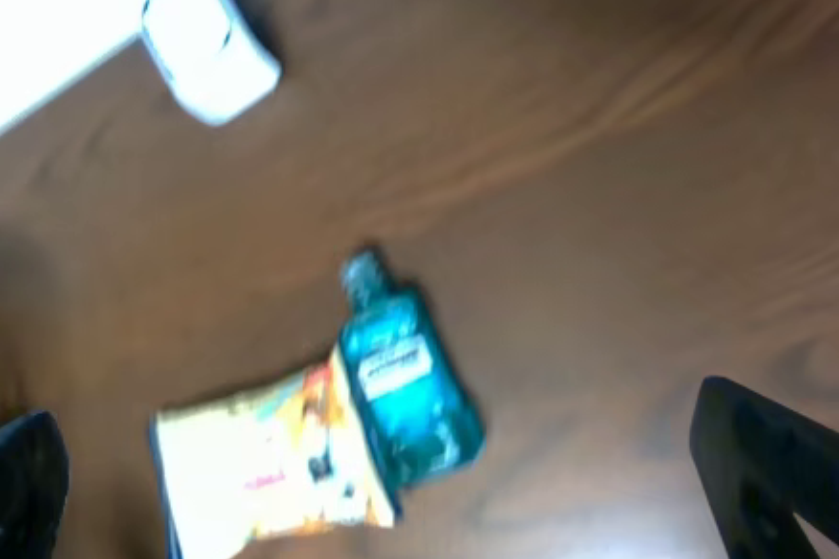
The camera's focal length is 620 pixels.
- In the end effector frame, what up/down move lines me up with the packet at (263, 460)?
- 0.306 metres down.
- Tell me which way, left or right, the TCP should go for the Listerine bottle at (416, 412).
- Right.
- In this wrist-cam shot, is the packet at (263, 460) right of the fingers? Answer yes or no.
- No.
